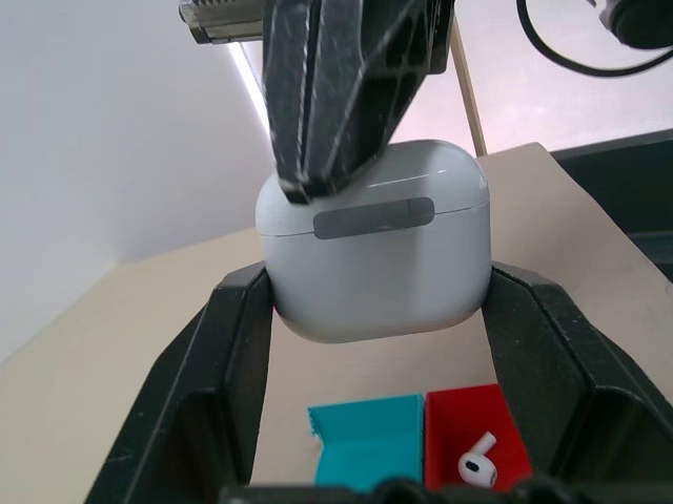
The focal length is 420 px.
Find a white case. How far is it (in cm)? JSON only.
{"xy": [386, 257], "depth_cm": 8.8}
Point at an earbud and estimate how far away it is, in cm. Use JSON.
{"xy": [477, 471], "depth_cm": 19.6}
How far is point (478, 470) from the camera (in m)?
0.196
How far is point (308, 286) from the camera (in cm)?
9.1
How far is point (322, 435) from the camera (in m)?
0.249
